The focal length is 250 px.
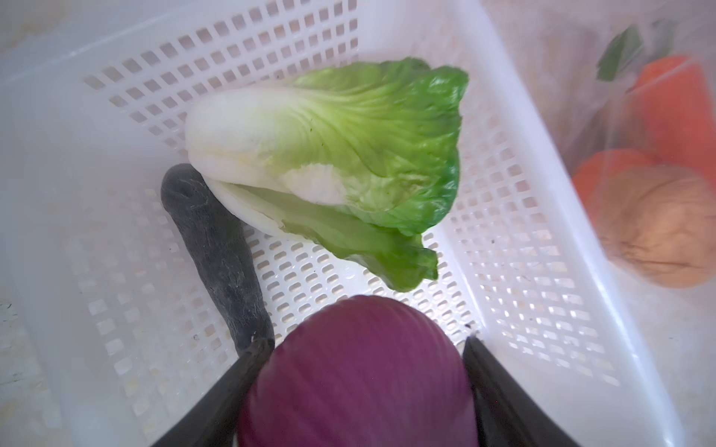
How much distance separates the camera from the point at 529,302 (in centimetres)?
18.5

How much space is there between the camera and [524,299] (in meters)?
0.188

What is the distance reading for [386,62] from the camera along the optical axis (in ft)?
0.505

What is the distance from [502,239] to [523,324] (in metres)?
0.072

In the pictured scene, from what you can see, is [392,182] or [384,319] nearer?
[384,319]

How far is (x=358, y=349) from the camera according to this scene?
0.066m

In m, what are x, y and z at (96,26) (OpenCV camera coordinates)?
(-0.131, -0.085, 0.122)

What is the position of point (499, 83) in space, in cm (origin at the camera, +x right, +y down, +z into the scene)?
(7.9, -6.9, 14.4)

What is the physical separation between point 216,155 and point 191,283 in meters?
0.114

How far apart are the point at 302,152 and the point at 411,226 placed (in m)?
0.071

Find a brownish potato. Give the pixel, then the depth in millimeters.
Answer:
(658, 228), 150 millimeters

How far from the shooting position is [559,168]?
0.465 feet

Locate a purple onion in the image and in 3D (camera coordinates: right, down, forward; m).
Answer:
(360, 371), at (0.000, 0.037, 0.063)

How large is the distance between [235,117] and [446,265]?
0.676 ft

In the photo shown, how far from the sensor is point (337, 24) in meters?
0.178

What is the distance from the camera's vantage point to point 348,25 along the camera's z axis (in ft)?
0.599

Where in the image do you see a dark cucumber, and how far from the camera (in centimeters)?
(216, 251), 18.4 centimeters

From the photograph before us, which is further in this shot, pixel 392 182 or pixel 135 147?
pixel 135 147

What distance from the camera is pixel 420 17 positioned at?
0.515ft

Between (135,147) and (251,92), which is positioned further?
(135,147)
